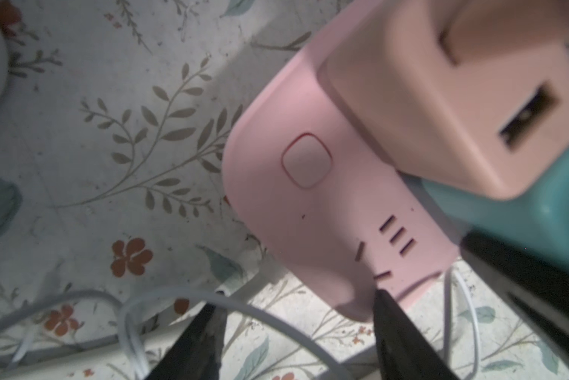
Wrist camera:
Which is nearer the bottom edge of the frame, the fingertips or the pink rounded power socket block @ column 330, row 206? The fingertips are nearer the bottom of the frame than the pink rounded power socket block @ column 330, row 206.
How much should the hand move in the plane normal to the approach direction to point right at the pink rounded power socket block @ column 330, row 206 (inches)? To center the pink rounded power socket block @ column 330, row 206 on the tool axis, the gripper moves 0.5 inches to the right and 1.3 inches up.
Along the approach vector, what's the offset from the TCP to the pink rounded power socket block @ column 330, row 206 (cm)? Something like 1.1 centimeters.
